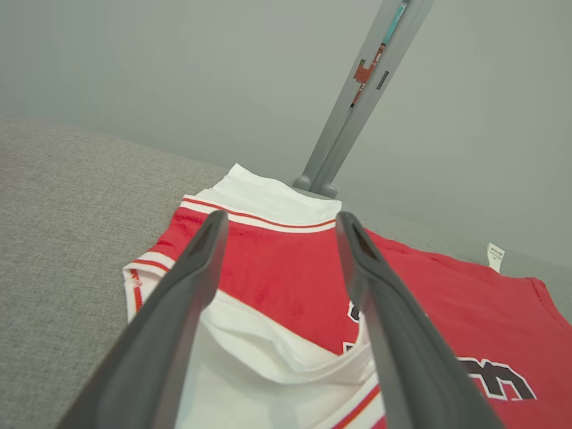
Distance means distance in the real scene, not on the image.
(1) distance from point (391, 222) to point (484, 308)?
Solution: around 13.5 cm
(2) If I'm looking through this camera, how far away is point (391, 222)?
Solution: around 37.7 cm
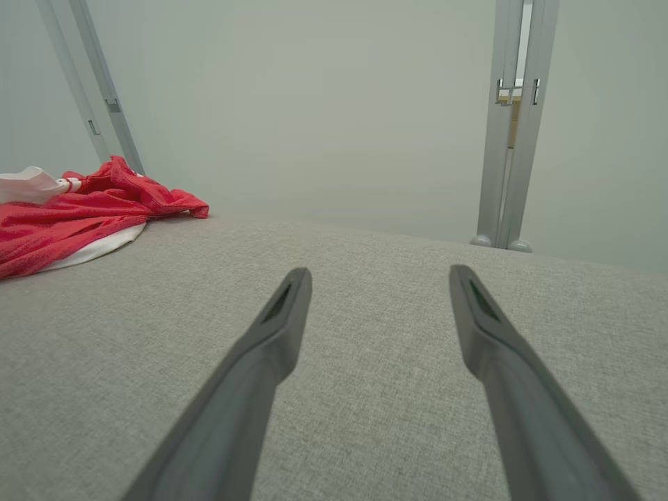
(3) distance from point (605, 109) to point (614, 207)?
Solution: around 14.8 cm
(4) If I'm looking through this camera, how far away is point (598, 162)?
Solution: around 46.8 cm
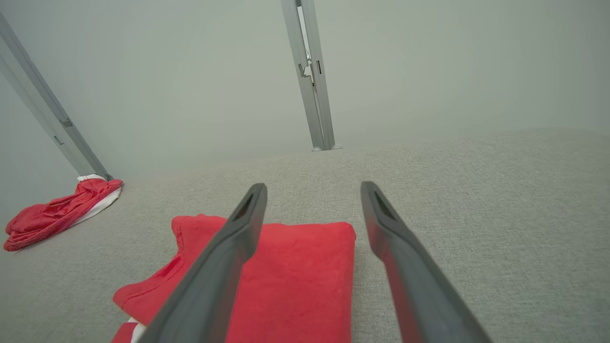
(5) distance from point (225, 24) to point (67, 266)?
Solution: around 64.6 cm
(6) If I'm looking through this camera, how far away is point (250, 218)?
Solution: around 8.5 cm
